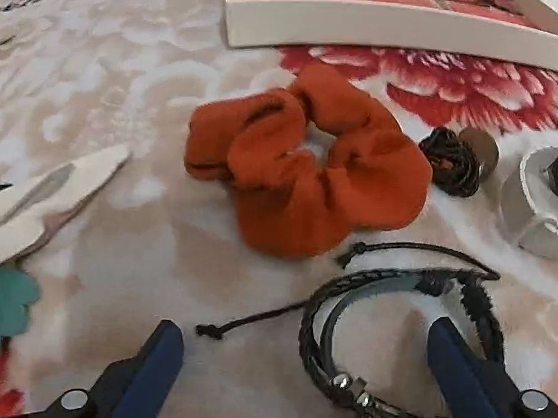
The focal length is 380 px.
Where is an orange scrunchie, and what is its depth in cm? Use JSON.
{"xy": [303, 168], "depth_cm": 13.6}
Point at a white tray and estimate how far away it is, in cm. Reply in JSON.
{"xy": [364, 31], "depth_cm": 23.0}
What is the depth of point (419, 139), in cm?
18.6
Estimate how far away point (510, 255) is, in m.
0.14
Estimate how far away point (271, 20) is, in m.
0.22
